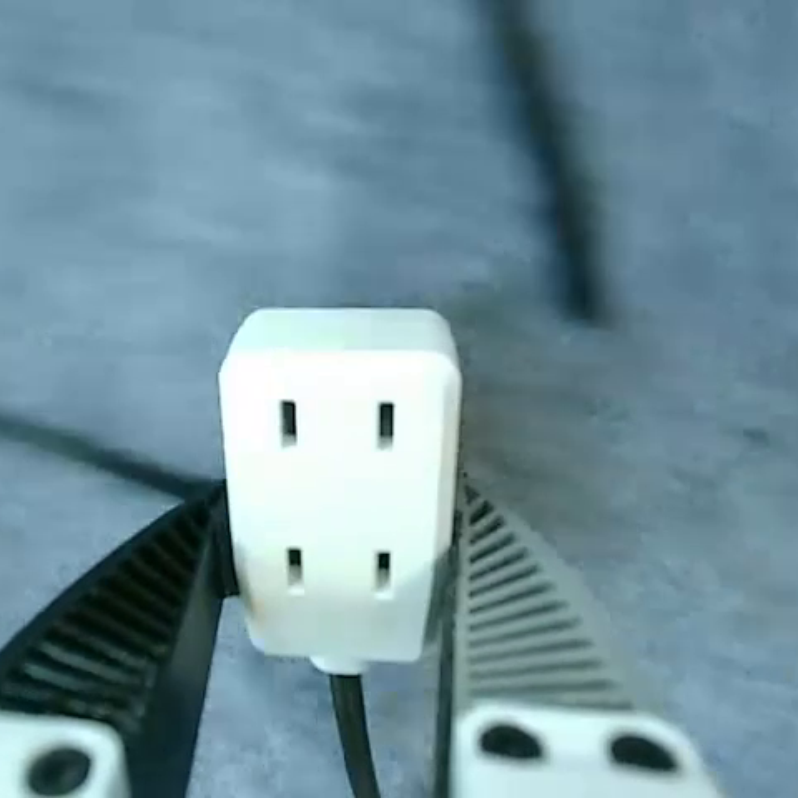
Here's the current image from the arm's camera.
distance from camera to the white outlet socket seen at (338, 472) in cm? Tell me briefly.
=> Around 10.5 cm.
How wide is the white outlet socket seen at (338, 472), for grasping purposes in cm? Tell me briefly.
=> Roughly 3.3 cm.
